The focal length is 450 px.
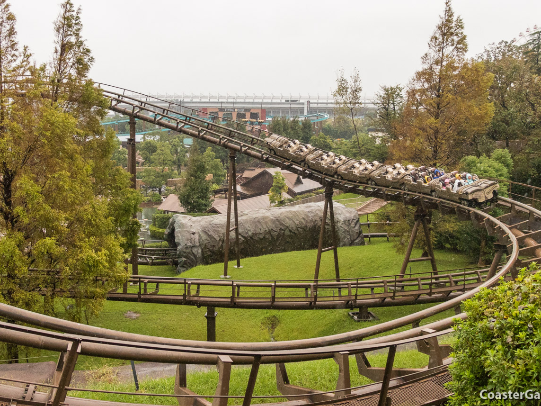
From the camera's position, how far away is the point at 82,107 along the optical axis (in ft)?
51.7

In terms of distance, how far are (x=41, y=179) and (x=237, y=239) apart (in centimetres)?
1126

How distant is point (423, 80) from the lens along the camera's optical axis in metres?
21.9

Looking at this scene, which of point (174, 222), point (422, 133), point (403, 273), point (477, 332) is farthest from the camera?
point (174, 222)

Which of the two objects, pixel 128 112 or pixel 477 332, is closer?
pixel 477 332

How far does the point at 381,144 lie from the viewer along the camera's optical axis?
35381 millimetres

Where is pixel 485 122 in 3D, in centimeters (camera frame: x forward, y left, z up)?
(2205, -1053, 394)

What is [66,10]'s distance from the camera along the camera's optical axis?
1514 centimetres

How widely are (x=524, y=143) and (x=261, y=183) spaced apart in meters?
23.8

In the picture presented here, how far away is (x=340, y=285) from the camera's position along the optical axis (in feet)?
49.8

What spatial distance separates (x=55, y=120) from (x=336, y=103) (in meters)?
33.5

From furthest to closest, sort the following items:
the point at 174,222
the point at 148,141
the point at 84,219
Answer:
the point at 148,141
the point at 174,222
the point at 84,219

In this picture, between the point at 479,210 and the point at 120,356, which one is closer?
the point at 120,356

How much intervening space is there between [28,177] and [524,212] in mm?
15062

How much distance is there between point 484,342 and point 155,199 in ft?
147

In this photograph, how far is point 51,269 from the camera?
503 inches

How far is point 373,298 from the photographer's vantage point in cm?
1528

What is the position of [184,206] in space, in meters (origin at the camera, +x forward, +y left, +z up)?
(35.21, 6.75, -0.26)

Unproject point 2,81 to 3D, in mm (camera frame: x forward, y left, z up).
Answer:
(13034, 7784, 3513)

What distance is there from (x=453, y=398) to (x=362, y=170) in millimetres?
14332

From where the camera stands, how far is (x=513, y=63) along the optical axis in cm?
2940

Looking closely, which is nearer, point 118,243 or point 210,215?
point 118,243

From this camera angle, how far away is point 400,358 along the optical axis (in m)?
10.7
